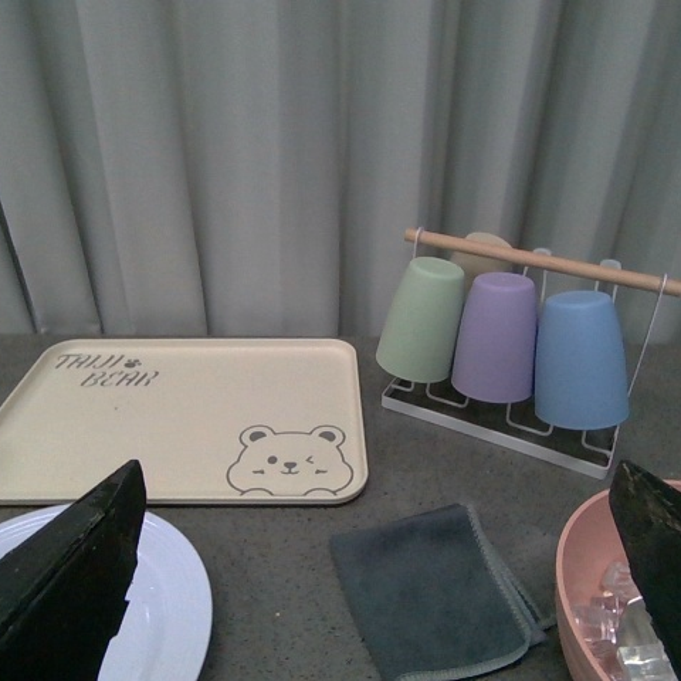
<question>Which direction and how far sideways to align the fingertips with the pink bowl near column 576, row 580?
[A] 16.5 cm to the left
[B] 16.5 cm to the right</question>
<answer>B</answer>
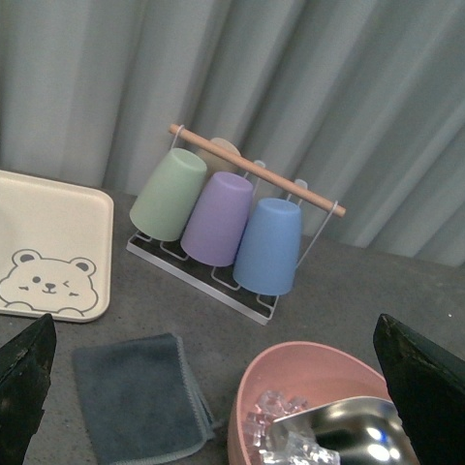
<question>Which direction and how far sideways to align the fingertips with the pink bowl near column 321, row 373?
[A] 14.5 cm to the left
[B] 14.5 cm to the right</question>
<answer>B</answer>
